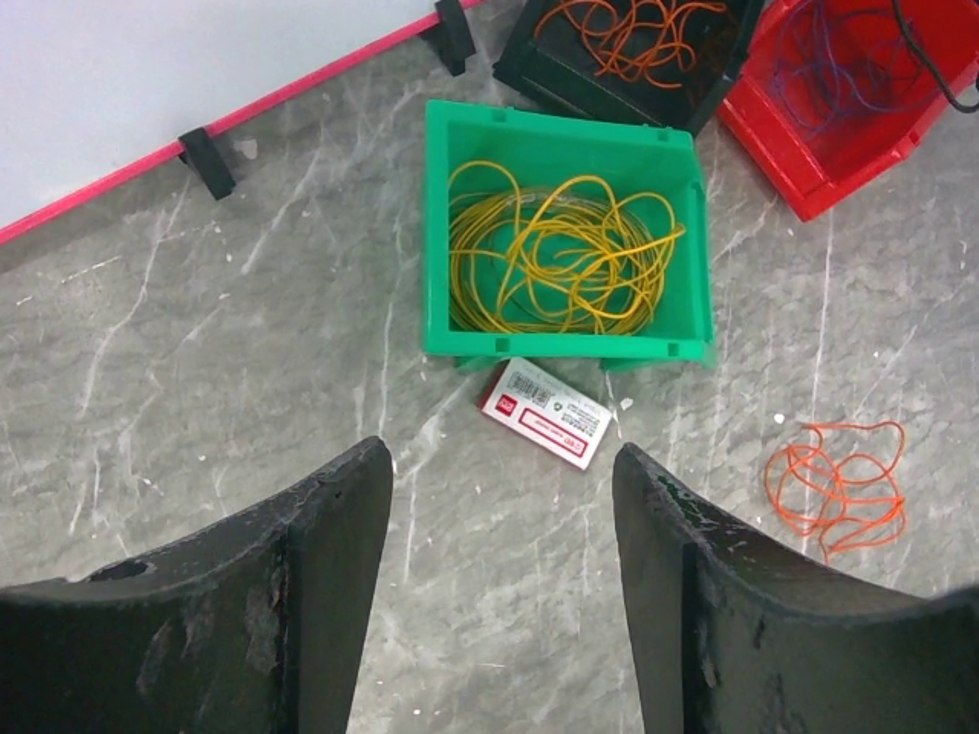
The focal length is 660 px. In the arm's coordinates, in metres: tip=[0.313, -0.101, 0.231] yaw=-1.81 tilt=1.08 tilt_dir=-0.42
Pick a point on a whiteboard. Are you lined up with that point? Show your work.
Whiteboard: pixel (40, 92)
Spot straight below the gripper: (388, 463)
Error right in the image ≈ -0.164 m
Error up in the image ≈ 0.156 m
Image right, in the arm's axes = (cos(yaw), sin(yaw)) = (cos(-1.81), sin(-1.81)) = (-0.237, -0.972)
Image up, in the arm's axes = (-sin(yaw), cos(yaw)) = (0.972, -0.237)
Move = error right × image right + error up × image up = -0.164 × (-0.237, -0.972) + 0.156 × (0.972, -0.237) = (0.191, 0.122) m
New position = tip + move = (0.313, -0.101) + (0.191, 0.122) = (0.504, 0.021) m
Length of the move = √(0.191² + 0.122²) = 0.227 m
Lined up (within 0.02 m)? 0.227 ≥ 0.02, so no
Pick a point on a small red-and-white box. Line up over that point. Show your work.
Small red-and-white box: pixel (531, 401)
Spot straight below the gripper: (388, 463)
Error right in the image ≈ 0.076 m
Error up in the image ≈ 0.036 m
Image right, in the arm's axes = (cos(yaw), sin(yaw)) = (cos(-1.81), sin(-1.81)) = (-0.237, -0.972)
Image up, in the arm's axes = (-sin(yaw), cos(yaw)) = (0.972, -0.237)
Move = error right × image right + error up × image up = 0.076 × (-0.237, -0.972) + 0.036 × (0.972, -0.237) = (0.017, -0.082) m
New position = tip + move = (0.313, -0.101) + (0.017, -0.082) = (0.330, -0.183) m
Length of the move = √(0.017² + (-0.082)²) = 0.084 m
Lined up before moving (within 0.02 m)? 0.084 ≥ 0.02, so no
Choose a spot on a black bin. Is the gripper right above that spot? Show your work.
Black bin: pixel (549, 68)
Spot straight below the gripper: (388, 463)
Error right in the image ≈ 0.075 m
Error up in the image ≈ 0.224 m
Image right, in the arm's axes = (cos(yaw), sin(yaw)) = (cos(-1.81), sin(-1.81)) = (-0.237, -0.972)
Image up, in the arm's axes = (-sin(yaw), cos(yaw)) = (0.972, -0.237)
Move = error right × image right + error up × image up = 0.075 × (-0.237, -0.972) + 0.224 × (0.972, -0.237) = (0.200, -0.126) m
New position = tip + move = (0.313, -0.101) + (0.200, -0.126) = (0.513, -0.227) m
Length of the move = √(0.200² + (-0.126)²) = 0.236 m
Lined up (within 0.02 m)? 0.236 ≥ 0.02, so no
